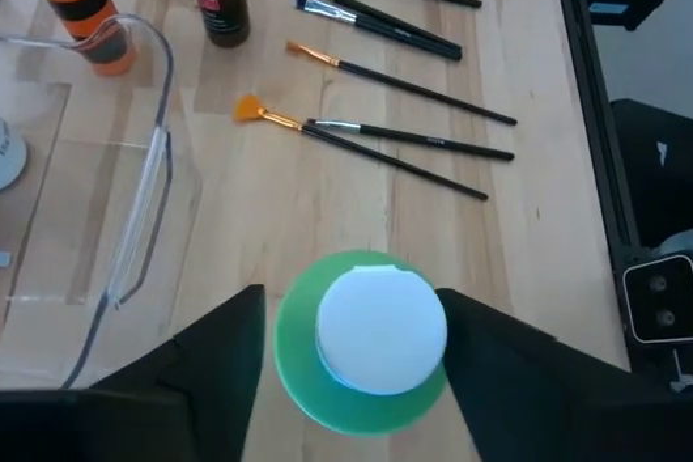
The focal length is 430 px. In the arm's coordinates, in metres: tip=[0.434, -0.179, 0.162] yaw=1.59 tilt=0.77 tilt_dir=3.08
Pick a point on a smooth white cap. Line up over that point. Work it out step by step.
Smooth white cap: pixel (383, 327)
Where the gripper would land: (351, 304)
Gap right in the picture ≈ 0.003 m
Gap up in the picture ≈ -0.010 m
Picture right, in the arm's axes = (cos(yaw), sin(yaw)) = (cos(1.59), sin(1.59)) = (-0.019, 1.000)
Picture up, in the arm's axes = (-sin(yaw), cos(yaw)) = (-1.000, -0.019)
Move = gap right × picture right + gap up × picture up = 0.003 × (-0.019, 1.000) + (-0.010) × (-1.000, -0.019) = (0.010, 0.003) m
New position = tip + move = (0.434, -0.179) + (0.010, 0.003) = (0.444, -0.176) m
Distance to move = √(0.010² + 0.003²) = 0.010 m
Lined up already (within 0.02 m)? 0.010 < 0.02, so yes
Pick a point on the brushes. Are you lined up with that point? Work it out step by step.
Brushes: pixel (398, 83)
Where the gripper would land: (351, 304)
Gap right in the picture ≈ 0.060 m
Gap up in the picture ≈ 0.191 m
Picture right, in the arm's axes = (cos(yaw), sin(yaw)) = (cos(1.59), sin(1.59)) = (-0.019, 1.000)
Picture up, in the arm's axes = (-sin(yaw), cos(yaw)) = (-1.000, -0.019)
Move = gap right × picture right + gap up × picture up = 0.060 × (-0.019, 1.000) + 0.191 × (-1.000, -0.019) = (-0.192, 0.056) m
New position = tip + move = (0.434, -0.179) + (-0.192, 0.056) = (0.242, -0.123) m
Distance to move = √((-0.192)² + 0.056²) = 0.200 m
Lined up (within 0.02 m)? 0.200 ≥ 0.02, so no
